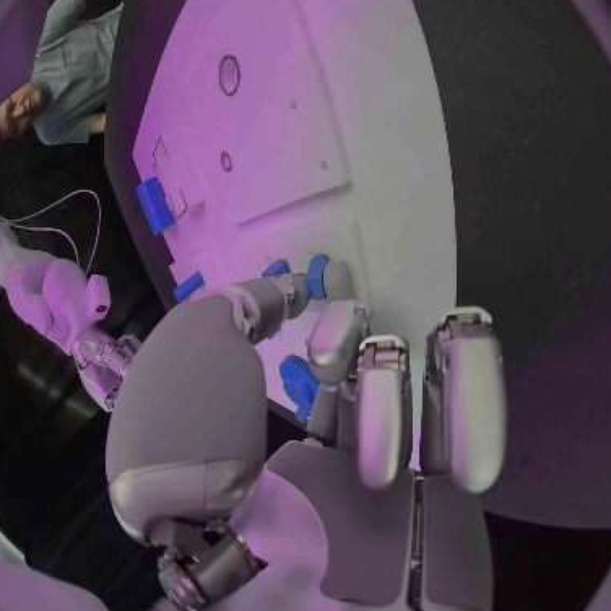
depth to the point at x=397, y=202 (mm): 107
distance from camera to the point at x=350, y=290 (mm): 137
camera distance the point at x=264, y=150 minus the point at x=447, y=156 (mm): 46
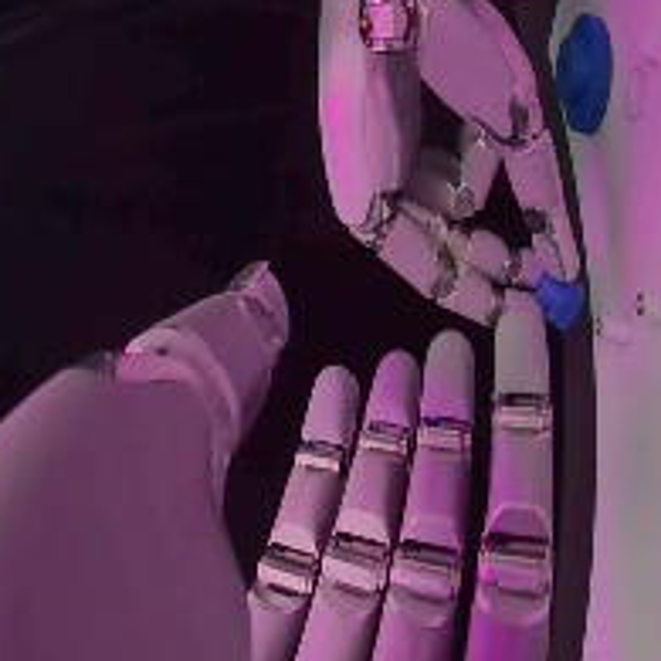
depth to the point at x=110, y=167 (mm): 854
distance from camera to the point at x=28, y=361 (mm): 704
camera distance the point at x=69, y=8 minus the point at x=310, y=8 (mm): 158
